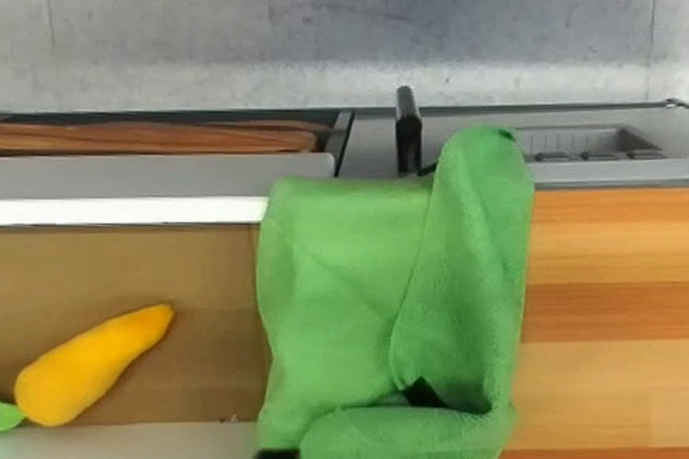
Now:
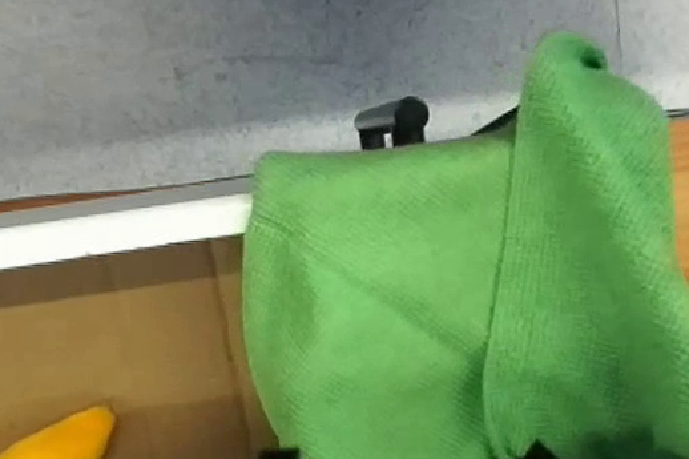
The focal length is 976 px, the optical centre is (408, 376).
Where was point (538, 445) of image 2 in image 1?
[421, 379]
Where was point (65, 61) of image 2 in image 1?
out of view
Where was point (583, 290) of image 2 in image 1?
[450, 295]
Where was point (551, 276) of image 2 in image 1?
[435, 282]
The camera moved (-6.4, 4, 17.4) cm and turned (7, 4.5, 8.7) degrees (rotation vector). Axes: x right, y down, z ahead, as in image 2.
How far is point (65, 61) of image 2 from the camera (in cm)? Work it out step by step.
In image 1: out of view, so can't triangulate
Depth ≈ 79.3 cm
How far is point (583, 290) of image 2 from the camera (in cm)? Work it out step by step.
In image 1: (450, 295)
Lens distortion: small
With the camera's turn undone = (450, 295) rotated by (-7, -4.5, -8.7) degrees = (370, 414)
Shift in x = 370 − 583 = -213 px
Pixels from centre = 370 − 408 = -38 px
Depth = (focal length × move right − pixels from centre × move ahead) ÷ shift = (976 × (-6.4) − (-38) × 17.4) ÷ (-213) = (-6246.4 − (-661.2)) ÷ (-213) = -5585.2 ÷ (-213) = 26.2 cm
